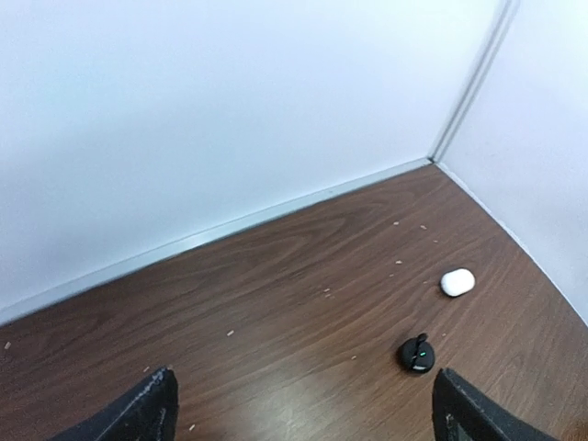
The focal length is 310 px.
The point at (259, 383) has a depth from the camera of 319 millimeters.
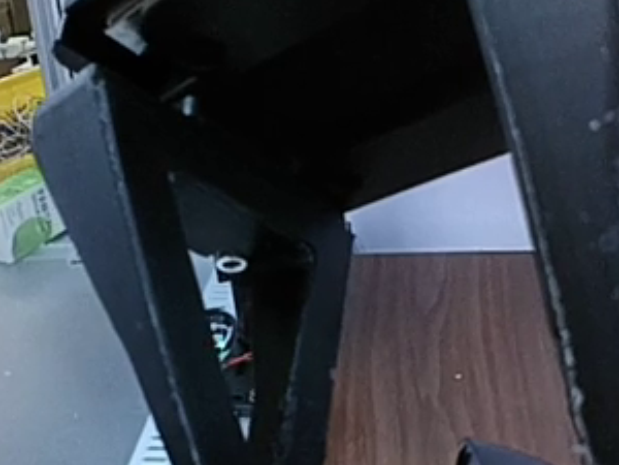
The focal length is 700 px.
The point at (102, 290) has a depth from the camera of 95 millimeters.
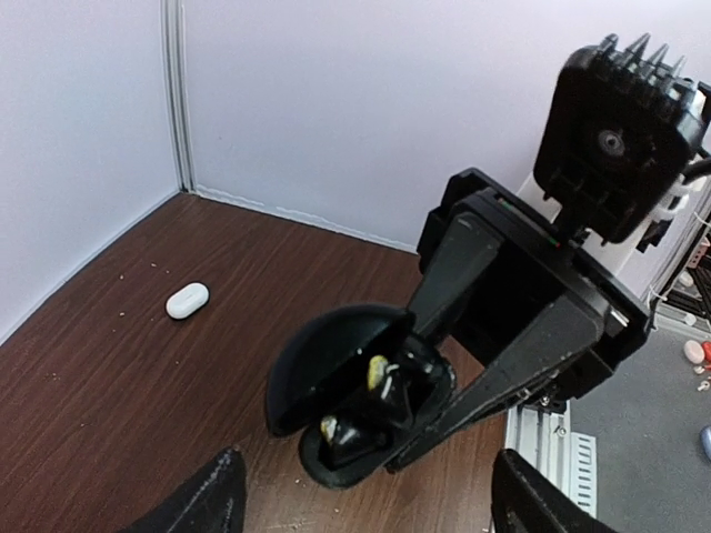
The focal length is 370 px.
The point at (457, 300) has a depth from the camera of 117 millimeters.
